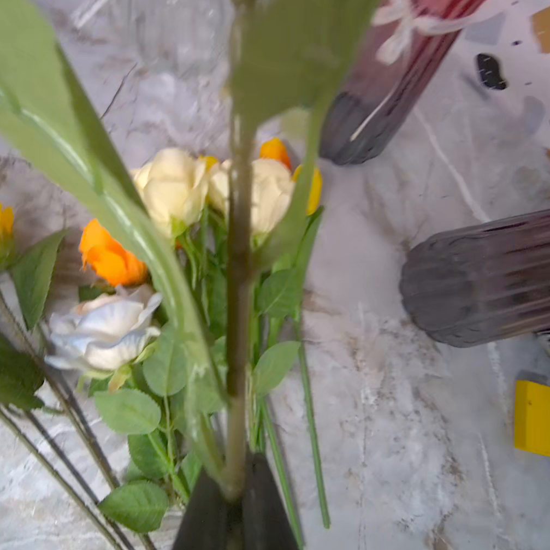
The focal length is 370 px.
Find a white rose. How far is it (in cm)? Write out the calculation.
Location: (96, 337)
Edge pixels: (91, 300), (119, 366)
Span in pixels = √((119 - 91)² + (366 - 300)²) = 72 px
Actual span ≈ 4.9 cm
Depth = focal length × actual span / span in pixels = 370 × 4.9 / 72 = 25.2 cm
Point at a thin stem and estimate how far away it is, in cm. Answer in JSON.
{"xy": [20, 435], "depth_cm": 29.6}
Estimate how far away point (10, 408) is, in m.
0.30
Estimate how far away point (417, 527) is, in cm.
32.4
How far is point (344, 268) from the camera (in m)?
0.36
